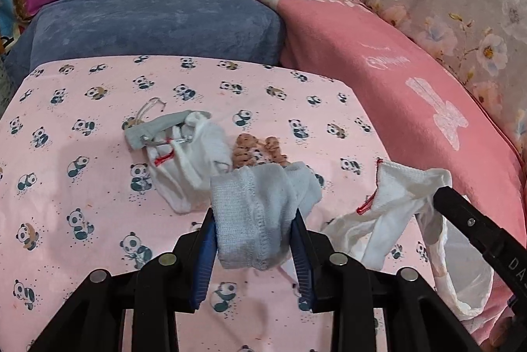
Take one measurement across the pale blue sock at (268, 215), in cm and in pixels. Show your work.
Physical size ~ 5.3 cm
Edge pixels: (263, 163), (274, 266)
Size in pixels = sqrt((274 - 263)**2 + (266 - 163)**2) = 104 px
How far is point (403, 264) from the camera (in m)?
0.253
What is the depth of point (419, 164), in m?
0.443
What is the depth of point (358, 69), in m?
0.500
